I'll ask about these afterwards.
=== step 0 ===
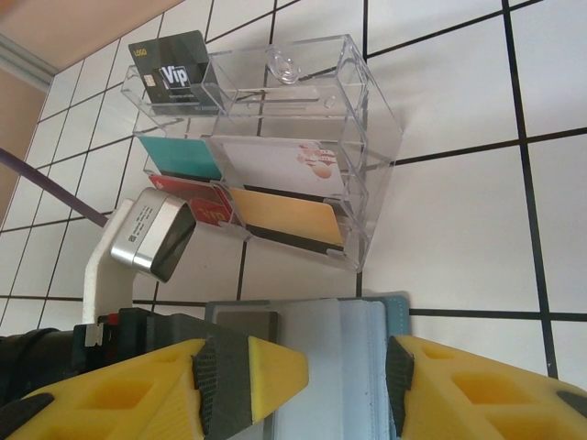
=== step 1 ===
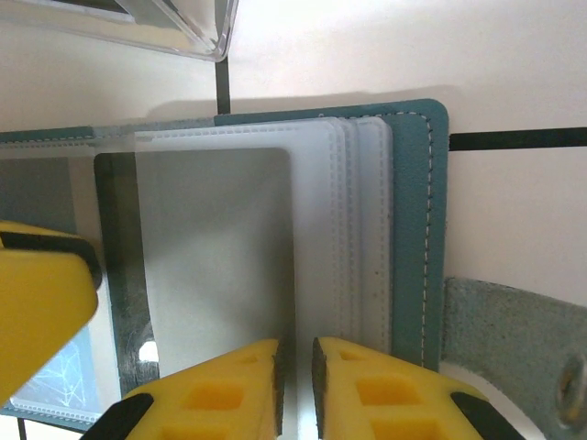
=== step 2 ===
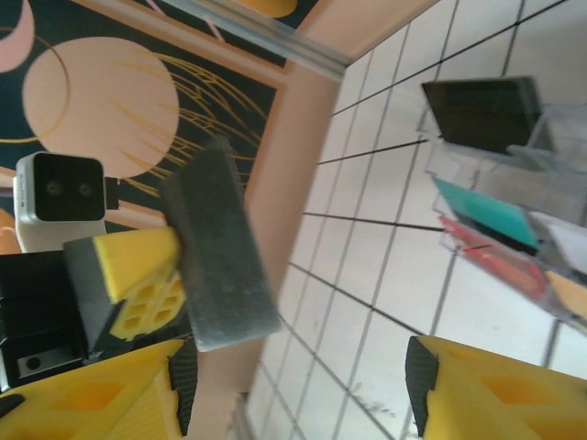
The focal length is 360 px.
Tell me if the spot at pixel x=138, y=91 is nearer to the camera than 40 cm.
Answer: no
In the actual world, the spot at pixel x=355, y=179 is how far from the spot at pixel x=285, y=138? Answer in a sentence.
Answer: The vector from the spot at pixel x=355, y=179 to the spot at pixel x=285, y=138 has a length of 25.0 cm.
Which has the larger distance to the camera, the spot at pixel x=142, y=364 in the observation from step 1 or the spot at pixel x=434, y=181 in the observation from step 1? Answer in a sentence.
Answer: Seen from the camera, of the spot at pixel x=142, y=364 in the observation from step 1 and the spot at pixel x=434, y=181 in the observation from step 1 the further one is the spot at pixel x=142, y=364 in the observation from step 1.
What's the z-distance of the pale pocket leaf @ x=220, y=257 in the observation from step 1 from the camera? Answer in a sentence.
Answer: Seen from the camera, the pale pocket leaf @ x=220, y=257 in the observation from step 1 lies at a depth of 9.2 cm.
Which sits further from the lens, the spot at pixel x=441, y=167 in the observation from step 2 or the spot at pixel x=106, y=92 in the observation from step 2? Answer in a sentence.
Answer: Of the spot at pixel x=106, y=92 in the observation from step 2 and the spot at pixel x=441, y=167 in the observation from step 2, the camera is farther from the spot at pixel x=106, y=92 in the observation from step 2.
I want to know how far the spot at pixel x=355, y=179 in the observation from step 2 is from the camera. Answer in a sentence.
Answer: The depth of the spot at pixel x=355, y=179 in the observation from step 2 is 54.5 cm.
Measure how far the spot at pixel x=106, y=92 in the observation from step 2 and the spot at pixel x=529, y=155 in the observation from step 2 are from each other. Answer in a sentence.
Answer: The 3D distance between the spot at pixel x=106, y=92 in the observation from step 2 and the spot at pixel x=529, y=155 in the observation from step 2 comes to 67.6 cm.
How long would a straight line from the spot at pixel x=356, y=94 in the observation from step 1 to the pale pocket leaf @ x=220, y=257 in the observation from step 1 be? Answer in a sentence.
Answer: From the spot at pixel x=356, y=94 in the observation from step 1 to the pale pocket leaf @ x=220, y=257 in the observation from step 1 it is 5.3 cm.
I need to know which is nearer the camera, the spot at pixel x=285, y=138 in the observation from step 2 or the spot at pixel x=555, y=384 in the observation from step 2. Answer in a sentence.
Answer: Of the spot at pixel x=285, y=138 in the observation from step 2 and the spot at pixel x=555, y=384 in the observation from step 2, the lower depth value goes to the spot at pixel x=555, y=384 in the observation from step 2.
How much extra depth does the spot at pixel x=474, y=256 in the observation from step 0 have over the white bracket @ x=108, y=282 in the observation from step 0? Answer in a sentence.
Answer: Along the optical axis, the spot at pixel x=474, y=256 in the observation from step 0 is offset behind the white bracket @ x=108, y=282 in the observation from step 0 by 2.8 cm.
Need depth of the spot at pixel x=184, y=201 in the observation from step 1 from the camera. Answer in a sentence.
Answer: The spot at pixel x=184, y=201 in the observation from step 1 lies at roughly 9.2 cm from the camera.
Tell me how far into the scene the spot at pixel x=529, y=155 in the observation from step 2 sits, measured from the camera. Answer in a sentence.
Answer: From the look of it, the spot at pixel x=529, y=155 in the observation from step 2 is 18.0 cm from the camera.
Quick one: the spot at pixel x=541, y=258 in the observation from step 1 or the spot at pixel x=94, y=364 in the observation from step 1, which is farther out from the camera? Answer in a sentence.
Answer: Of the spot at pixel x=94, y=364 in the observation from step 1 and the spot at pixel x=541, y=258 in the observation from step 1, the one with the larger depth is the spot at pixel x=94, y=364 in the observation from step 1.
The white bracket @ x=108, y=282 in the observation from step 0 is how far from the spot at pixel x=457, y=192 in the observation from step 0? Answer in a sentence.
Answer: Measured in 3D, the distance from the spot at pixel x=457, y=192 in the observation from step 0 to the white bracket @ x=108, y=282 in the observation from step 0 is 20.2 cm.
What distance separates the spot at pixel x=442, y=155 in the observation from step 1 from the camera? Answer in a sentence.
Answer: From the lens, the spot at pixel x=442, y=155 in the observation from step 1 is about 8.0 cm away.
